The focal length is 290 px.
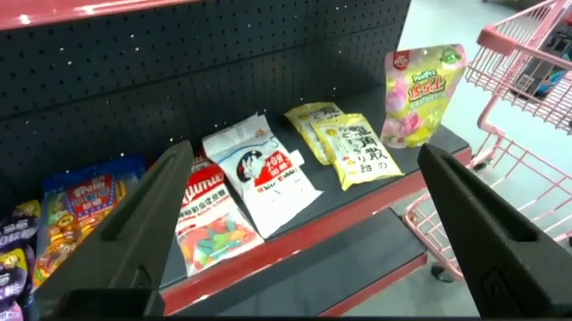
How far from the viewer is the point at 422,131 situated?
2.053ft

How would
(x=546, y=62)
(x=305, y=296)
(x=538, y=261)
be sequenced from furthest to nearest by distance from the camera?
(x=305, y=296) > (x=546, y=62) > (x=538, y=261)

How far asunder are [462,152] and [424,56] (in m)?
0.24

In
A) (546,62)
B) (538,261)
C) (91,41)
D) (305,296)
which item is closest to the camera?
(538,261)

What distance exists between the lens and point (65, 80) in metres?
0.46

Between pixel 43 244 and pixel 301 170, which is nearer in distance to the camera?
pixel 43 244

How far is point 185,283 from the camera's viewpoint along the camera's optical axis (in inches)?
17.31

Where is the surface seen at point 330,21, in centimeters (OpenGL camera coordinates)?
(9.4, 30.3, -61.6)

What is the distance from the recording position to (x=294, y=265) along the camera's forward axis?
0.88 metres

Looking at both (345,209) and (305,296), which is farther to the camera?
(305,296)

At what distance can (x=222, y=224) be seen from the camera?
18.94 inches

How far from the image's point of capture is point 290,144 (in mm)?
645

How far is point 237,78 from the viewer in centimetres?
59.7

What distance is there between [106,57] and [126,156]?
0.650 ft

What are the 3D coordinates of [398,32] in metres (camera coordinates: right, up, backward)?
(0.278, 0.328, -0.721)

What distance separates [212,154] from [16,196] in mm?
360

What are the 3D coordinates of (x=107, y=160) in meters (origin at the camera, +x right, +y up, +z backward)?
(-0.352, 0.008, -0.575)

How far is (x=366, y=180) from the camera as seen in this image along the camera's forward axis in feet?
1.85

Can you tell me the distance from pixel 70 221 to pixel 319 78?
570 millimetres

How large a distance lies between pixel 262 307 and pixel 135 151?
52.4cm

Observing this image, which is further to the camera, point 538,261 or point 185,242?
point 185,242

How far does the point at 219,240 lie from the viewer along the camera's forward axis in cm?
47.0

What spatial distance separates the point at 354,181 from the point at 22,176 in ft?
1.97
